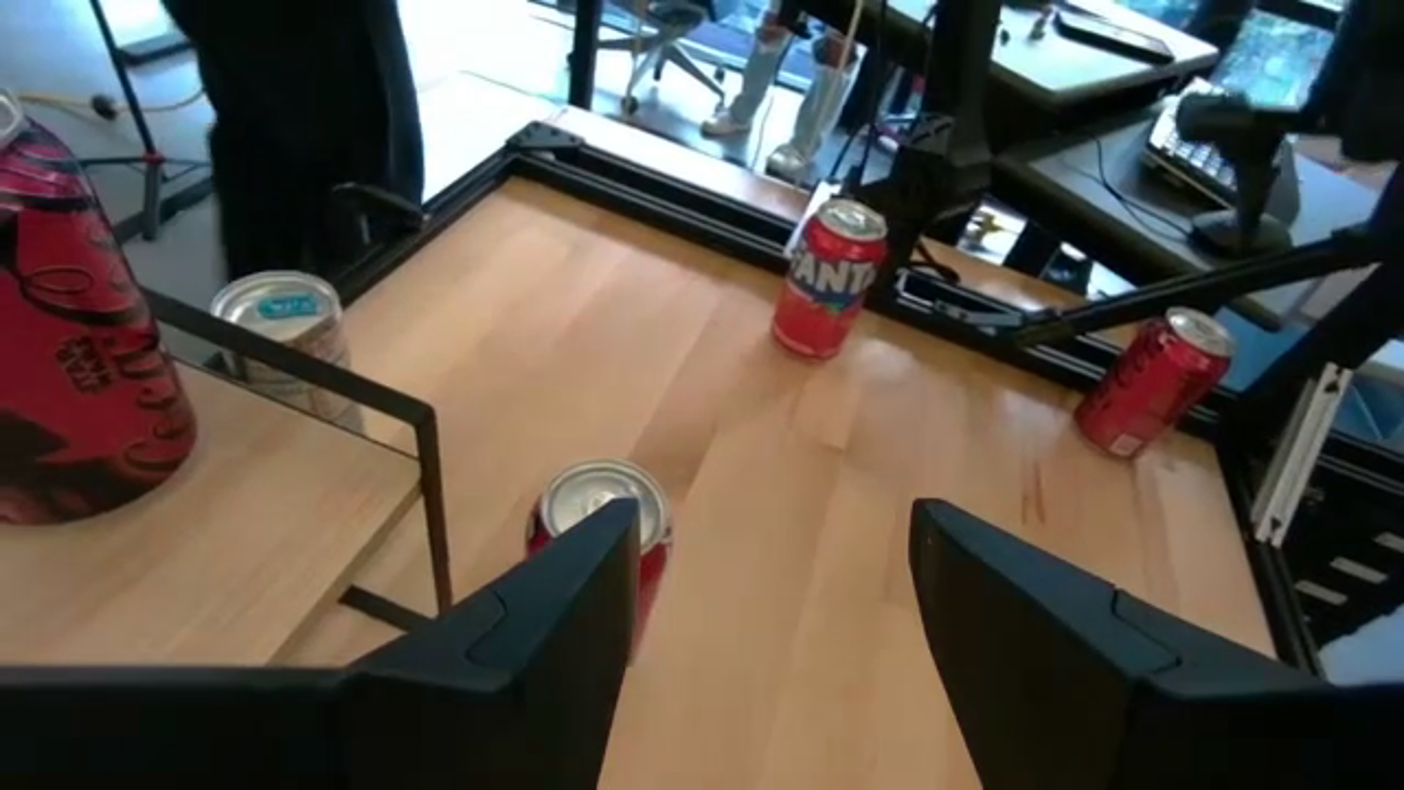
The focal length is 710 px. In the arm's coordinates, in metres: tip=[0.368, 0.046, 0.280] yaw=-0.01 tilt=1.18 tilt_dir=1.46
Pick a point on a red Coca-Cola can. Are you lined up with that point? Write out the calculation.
Red Coca-Cola can: at (597, 481)
Going straight down, the gripper lands: below the picture
Gap right in the picture: about -0.023 m
Gap up in the picture: about 0.139 m
Picture right, in the arm's axes = (cos(yaw), sin(yaw)) = (cos(-0.01), sin(-0.01)) = (1.000, -0.010)
Picture up, in the arm's axes = (-sin(yaw), cos(yaw)) = (0.010, 1.000)
Move = gap right * picture right + gap up * picture up = -0.023 * (1.000, -0.010) + 0.139 * (0.010, 1.000) = (-0.022, 0.139) m
Goal = tip + move = (0.368, 0.046) + (-0.022, 0.139) = (0.346, 0.185) m
Length of the move = sqrt((-0.022)^2 + 0.139^2) = 0.141 m
Lined up (within 0.02 m)? 0.141 >= 0.02, so no
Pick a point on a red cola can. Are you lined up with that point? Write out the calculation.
Red cola can: at (95, 407)
Going straight down, the gripper lands: below the picture
Gap right in the picture: about -0.170 m
Gap up in the picture: about 0.078 m
Picture right, in the arm's axes = (cos(yaw), sin(yaw)) = (cos(-0.01), sin(-0.01)) = (1.000, -0.010)
Picture up, in the arm's axes = (-sin(yaw), cos(yaw)) = (0.010, 1.000)
Move = gap right * picture right + gap up * picture up = -0.170 * (1.000, -0.010) + 0.078 * (0.010, 1.000) = (-0.169, 0.080) m
Goal = tip + move = (0.368, 0.046) + (-0.169, 0.080) = (0.199, 0.126) m
Length of the move = sqrt((-0.169)^2 + 0.080^2) = 0.187 m
Lined up (within 0.02 m)? 0.187 >= 0.02, so no
